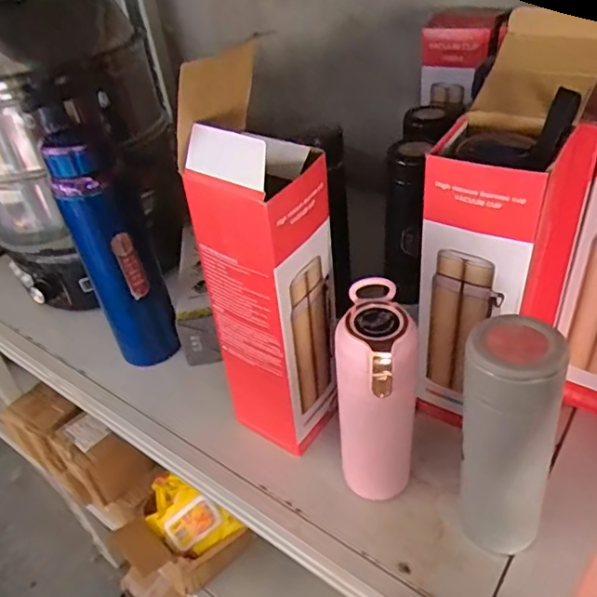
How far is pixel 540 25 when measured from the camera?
45.0cm

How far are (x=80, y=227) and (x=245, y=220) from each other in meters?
0.258

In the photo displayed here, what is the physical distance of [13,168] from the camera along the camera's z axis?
0.706 metres

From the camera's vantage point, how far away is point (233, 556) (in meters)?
0.987

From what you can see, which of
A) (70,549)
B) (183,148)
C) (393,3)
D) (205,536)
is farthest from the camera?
(70,549)

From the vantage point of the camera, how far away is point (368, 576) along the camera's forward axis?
458 millimetres

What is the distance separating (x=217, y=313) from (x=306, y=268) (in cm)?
10.0

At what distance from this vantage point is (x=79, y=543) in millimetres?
1655

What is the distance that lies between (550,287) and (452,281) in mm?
120

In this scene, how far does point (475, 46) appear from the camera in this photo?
662 millimetres

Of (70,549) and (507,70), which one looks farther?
(70,549)

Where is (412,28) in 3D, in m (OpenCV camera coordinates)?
(0.169, -0.402, 0.796)

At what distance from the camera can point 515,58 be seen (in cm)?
45.6

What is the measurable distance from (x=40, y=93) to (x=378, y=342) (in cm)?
50.1

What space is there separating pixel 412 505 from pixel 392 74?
65.8 centimetres

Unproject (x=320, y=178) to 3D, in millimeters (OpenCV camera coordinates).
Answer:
(17, -94, 416)

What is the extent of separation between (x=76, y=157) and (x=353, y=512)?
43.6 cm

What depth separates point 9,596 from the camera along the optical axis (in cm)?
162.2

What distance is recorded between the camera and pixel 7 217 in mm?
767

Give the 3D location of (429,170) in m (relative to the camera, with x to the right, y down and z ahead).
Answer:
(0.098, -0.096, 0.403)

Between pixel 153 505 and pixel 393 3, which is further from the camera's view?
pixel 153 505

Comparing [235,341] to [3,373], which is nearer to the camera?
[235,341]

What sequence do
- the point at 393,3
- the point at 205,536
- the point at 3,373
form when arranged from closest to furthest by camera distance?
the point at 393,3
the point at 205,536
the point at 3,373
